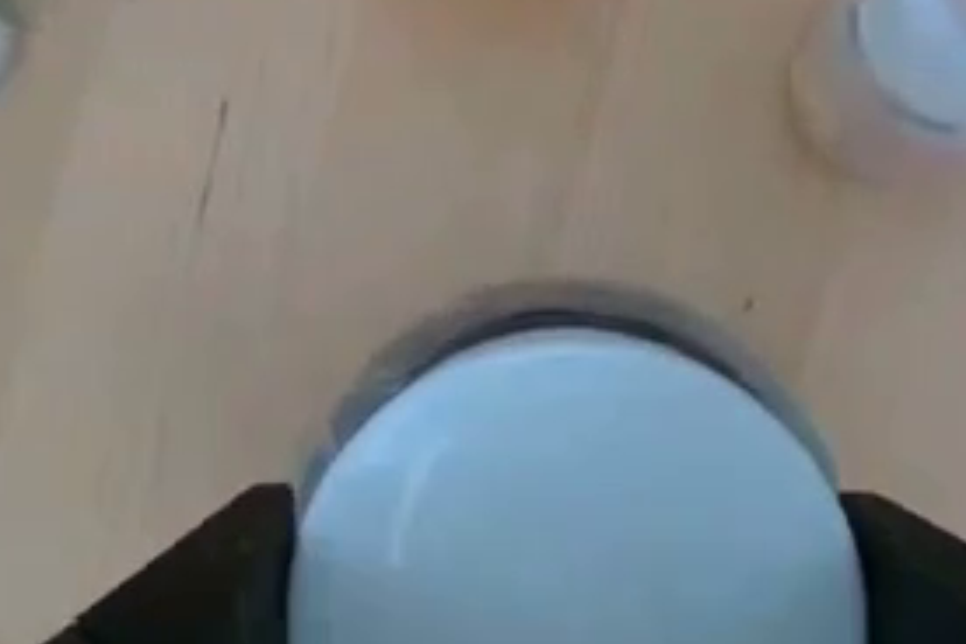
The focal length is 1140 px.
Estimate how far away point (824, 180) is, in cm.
21.7
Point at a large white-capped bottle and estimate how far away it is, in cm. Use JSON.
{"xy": [582, 614], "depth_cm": 9.0}
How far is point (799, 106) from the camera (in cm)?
21.2
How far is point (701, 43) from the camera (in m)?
0.22
